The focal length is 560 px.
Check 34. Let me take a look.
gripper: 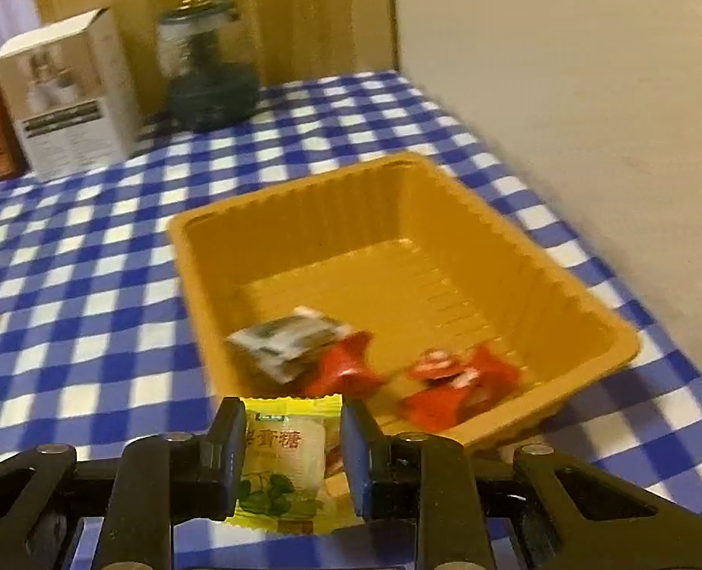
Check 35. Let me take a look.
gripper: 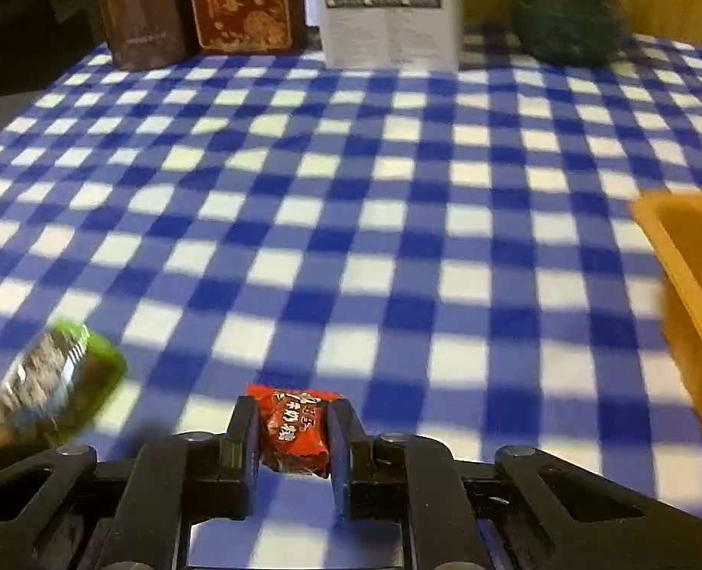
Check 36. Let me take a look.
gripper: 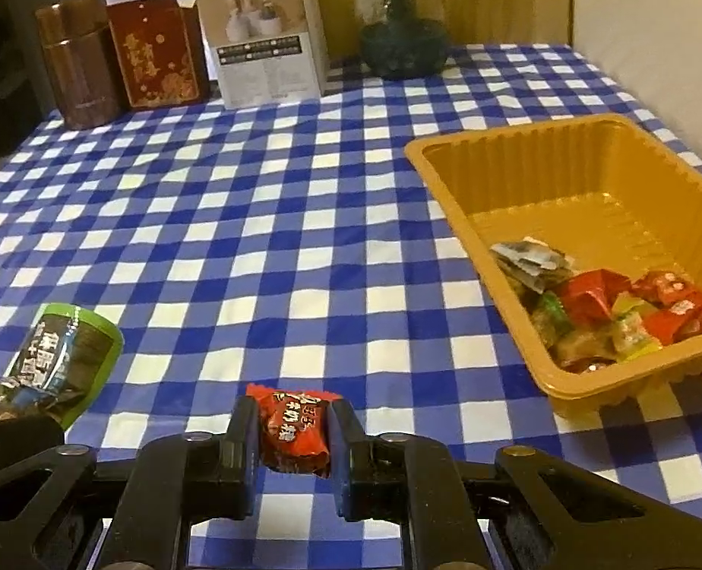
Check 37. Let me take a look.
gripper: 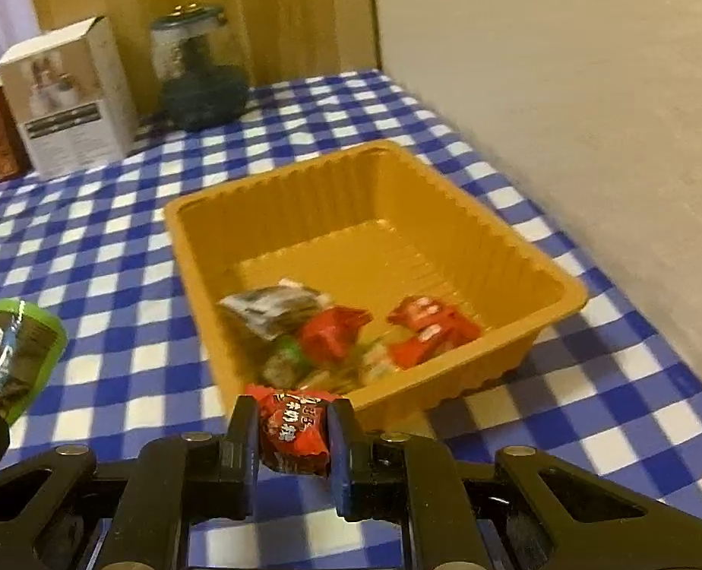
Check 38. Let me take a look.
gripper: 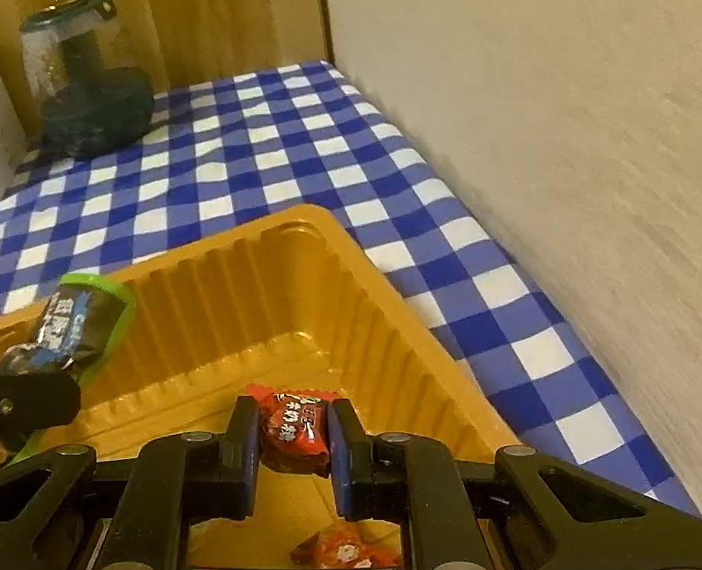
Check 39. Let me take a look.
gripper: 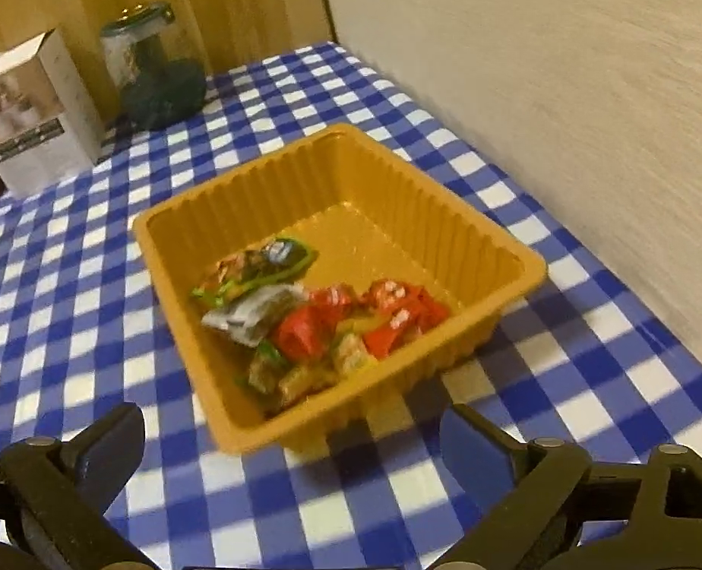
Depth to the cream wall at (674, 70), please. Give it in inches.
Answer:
10.3
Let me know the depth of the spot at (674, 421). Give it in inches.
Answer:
11.6
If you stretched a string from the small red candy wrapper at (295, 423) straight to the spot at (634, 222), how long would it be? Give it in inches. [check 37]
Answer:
13.3
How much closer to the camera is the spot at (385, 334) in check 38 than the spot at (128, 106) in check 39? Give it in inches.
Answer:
17.9
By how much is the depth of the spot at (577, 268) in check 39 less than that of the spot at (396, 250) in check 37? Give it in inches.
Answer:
2.7
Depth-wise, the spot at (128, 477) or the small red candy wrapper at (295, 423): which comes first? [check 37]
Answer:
spot at (128, 477)
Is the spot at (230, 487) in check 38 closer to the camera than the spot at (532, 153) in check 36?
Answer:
yes
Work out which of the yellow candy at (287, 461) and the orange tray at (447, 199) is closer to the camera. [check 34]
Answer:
yellow candy
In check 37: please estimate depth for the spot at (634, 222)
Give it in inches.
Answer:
14.8
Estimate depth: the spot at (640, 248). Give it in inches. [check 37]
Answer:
14.7
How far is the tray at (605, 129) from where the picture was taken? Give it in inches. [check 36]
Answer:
17.7
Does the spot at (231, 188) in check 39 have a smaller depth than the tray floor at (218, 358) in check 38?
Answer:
no
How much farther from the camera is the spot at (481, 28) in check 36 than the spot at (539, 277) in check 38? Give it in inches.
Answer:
17.4
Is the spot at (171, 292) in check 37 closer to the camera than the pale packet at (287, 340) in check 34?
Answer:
no
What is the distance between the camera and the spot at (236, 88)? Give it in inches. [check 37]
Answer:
28.3
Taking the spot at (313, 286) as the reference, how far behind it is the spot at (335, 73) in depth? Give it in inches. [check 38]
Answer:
12.3
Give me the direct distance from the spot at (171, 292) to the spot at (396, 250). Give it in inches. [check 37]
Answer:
7.5
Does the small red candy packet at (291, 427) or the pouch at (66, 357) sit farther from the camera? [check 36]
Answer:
pouch
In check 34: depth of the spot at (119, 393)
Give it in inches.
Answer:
14.0
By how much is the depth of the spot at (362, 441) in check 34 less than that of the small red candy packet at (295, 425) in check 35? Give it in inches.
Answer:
0.8
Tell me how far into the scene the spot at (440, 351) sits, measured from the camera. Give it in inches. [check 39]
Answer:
12.8
